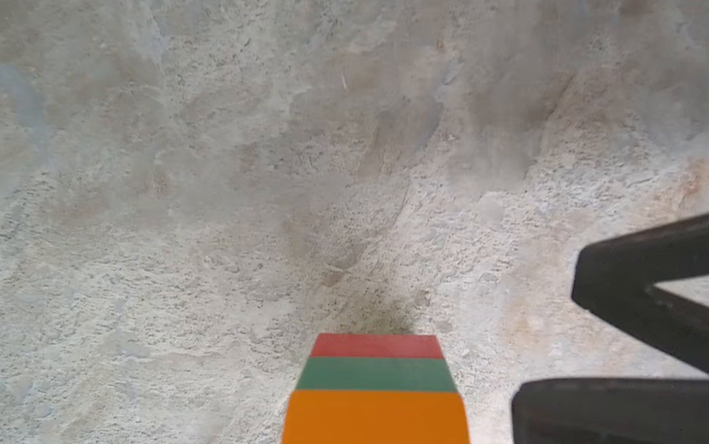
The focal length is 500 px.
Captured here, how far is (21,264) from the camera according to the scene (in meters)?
0.178

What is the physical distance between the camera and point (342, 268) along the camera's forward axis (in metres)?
0.171

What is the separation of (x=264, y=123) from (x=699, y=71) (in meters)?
0.137

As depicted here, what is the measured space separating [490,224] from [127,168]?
122 mm

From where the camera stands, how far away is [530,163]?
164mm

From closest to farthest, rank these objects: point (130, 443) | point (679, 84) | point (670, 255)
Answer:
point (670, 255)
point (679, 84)
point (130, 443)

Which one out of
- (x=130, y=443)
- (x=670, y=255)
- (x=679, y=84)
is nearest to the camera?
(x=670, y=255)

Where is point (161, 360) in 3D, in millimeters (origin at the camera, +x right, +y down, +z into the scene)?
(-69, 48, 178)

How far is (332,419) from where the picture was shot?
0.265ft

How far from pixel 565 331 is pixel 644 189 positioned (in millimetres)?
50

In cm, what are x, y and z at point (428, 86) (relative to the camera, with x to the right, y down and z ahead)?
(2.4, -3.8, 16.4)

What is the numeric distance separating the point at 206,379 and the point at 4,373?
7.4cm

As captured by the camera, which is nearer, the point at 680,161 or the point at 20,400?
the point at 680,161

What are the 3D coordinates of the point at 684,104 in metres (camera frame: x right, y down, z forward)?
(0.104, -0.033, 0.158)

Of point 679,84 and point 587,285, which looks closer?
point 587,285

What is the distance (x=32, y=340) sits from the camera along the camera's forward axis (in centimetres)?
18.0

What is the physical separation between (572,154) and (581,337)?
5.9 centimetres

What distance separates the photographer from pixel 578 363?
167 millimetres

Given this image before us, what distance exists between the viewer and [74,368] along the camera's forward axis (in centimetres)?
18.0

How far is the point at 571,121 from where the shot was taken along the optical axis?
0.529 ft

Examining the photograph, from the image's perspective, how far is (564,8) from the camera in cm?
15.8

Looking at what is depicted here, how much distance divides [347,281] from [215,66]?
0.250ft
